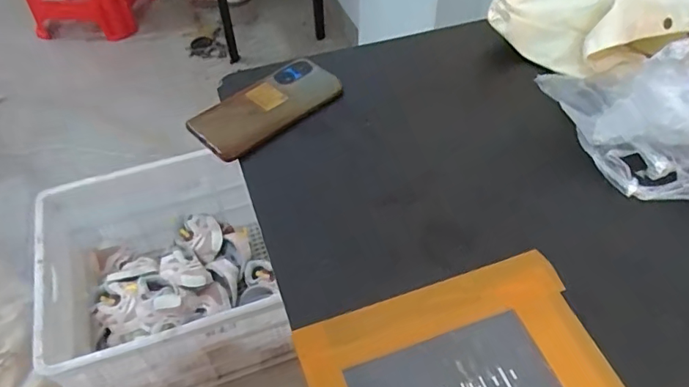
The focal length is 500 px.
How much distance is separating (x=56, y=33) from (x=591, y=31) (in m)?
2.047

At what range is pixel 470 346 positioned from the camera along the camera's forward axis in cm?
37.3

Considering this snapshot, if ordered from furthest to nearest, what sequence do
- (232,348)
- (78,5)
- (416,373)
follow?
(78,5) → (232,348) → (416,373)

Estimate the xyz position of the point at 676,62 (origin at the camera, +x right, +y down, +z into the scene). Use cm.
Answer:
(27.6, -10.9, 41.4)

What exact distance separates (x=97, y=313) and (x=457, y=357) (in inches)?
36.45

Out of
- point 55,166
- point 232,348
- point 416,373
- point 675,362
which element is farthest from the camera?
point 55,166

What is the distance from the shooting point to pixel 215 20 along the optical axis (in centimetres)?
189.9

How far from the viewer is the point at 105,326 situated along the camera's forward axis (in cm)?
105.8

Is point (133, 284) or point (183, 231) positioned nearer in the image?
point (133, 284)

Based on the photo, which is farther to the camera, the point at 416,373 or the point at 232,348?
the point at 232,348

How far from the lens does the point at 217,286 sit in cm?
114.9

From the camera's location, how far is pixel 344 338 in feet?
1.250

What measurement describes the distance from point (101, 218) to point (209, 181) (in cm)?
25.1

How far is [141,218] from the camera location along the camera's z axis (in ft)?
3.836

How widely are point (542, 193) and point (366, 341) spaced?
247 millimetres

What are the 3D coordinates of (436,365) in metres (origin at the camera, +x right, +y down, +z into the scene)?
(0.067, 0.125, 0.364)

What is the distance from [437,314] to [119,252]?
98.5cm

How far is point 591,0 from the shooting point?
55.7 cm

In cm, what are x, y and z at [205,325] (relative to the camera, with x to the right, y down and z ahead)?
(-24.4, 23.1, 87.5)

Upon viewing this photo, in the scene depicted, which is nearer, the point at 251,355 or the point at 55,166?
the point at 251,355

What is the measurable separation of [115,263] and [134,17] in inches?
46.89

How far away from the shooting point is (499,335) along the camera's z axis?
37.8 centimetres

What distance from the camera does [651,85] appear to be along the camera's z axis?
42.5cm
